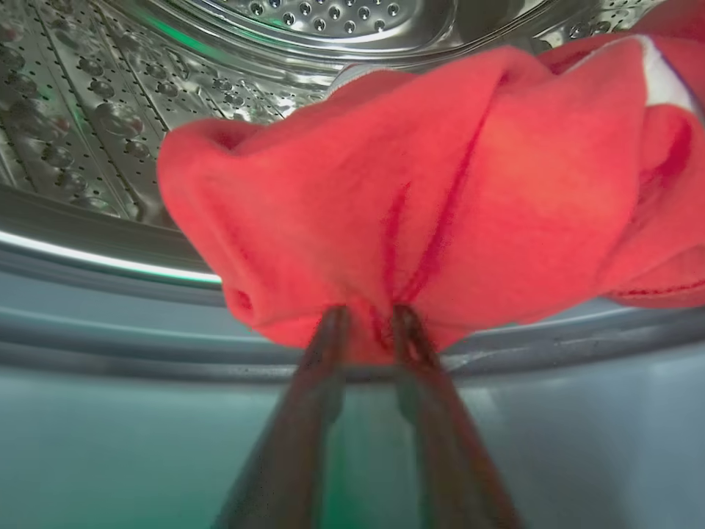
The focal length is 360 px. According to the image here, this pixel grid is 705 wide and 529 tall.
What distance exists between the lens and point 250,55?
12.76 inches

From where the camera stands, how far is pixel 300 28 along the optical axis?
12.56 inches

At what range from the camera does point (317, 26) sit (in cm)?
31.9

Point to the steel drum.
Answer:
(32,117)

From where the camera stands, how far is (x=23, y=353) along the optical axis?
0.101 metres

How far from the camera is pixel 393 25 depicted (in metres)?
0.313

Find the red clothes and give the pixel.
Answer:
[472,183]

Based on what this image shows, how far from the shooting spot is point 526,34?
29.3cm

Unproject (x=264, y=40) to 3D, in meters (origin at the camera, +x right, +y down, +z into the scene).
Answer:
(-0.076, -0.196, 0.323)

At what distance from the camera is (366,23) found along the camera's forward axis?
0.313 m

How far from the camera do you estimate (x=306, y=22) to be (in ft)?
1.039
